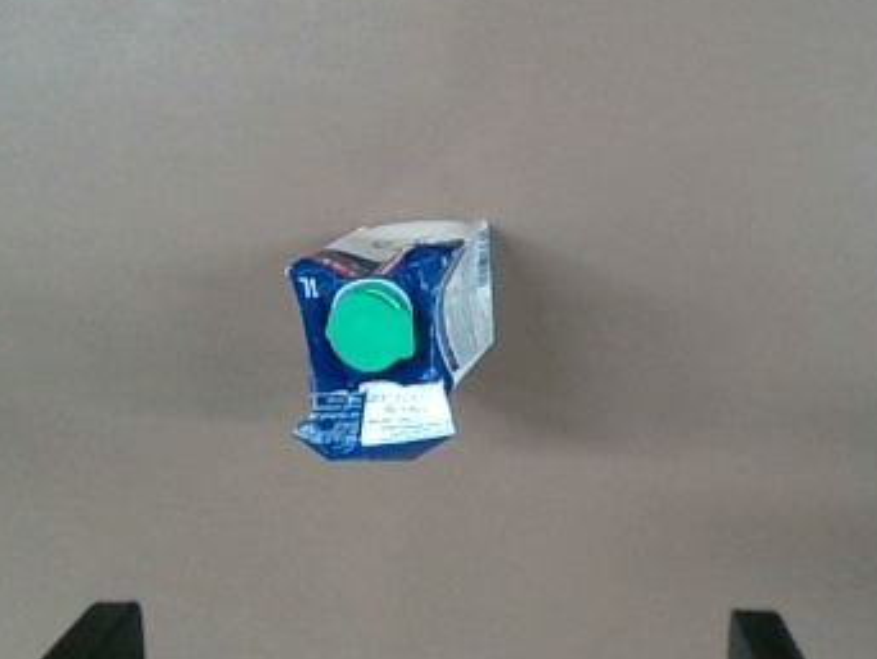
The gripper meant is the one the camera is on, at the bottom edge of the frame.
> How far are the pincers' tips from the carton seen at (383,342)?
(1) 20.8 cm
(2) 207.8 cm
(3) 96.5 cm
(4) 44.8 cm
(1) 20.8 cm
